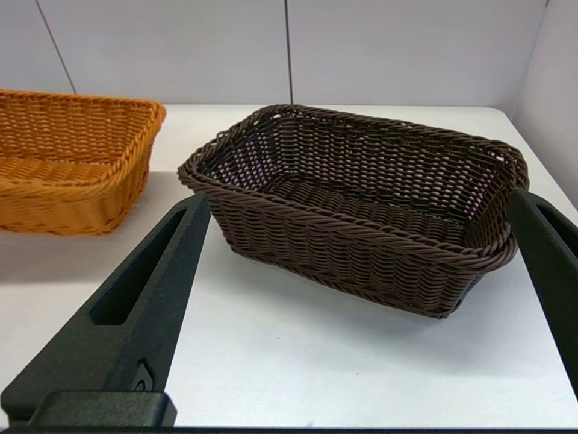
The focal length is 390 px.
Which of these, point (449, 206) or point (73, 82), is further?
point (73, 82)

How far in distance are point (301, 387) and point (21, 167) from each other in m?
0.46

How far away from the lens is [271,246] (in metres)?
0.33

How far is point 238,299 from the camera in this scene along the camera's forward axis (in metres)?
0.33

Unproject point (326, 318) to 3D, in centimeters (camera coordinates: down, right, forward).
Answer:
(8.1, 3.0, 30.7)

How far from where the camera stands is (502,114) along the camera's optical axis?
1.918ft

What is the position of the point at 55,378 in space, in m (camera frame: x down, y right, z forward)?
(0.026, -0.038, 0.067)

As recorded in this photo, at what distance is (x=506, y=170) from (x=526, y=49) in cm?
33.7

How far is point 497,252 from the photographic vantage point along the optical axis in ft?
0.74

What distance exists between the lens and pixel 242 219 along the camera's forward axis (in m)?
0.32

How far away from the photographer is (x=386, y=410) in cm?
24.7

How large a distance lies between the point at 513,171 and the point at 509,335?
13.6 centimetres

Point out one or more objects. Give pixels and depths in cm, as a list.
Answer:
- dark brown basket (351, 241): 27.0 cm
- orange-tan basket (38, 157): 52.5 cm

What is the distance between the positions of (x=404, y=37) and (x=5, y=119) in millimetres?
533

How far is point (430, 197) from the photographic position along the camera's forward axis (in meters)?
0.38

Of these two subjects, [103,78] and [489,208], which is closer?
[489,208]

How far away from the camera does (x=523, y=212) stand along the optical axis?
0.10 metres

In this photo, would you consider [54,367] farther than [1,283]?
No
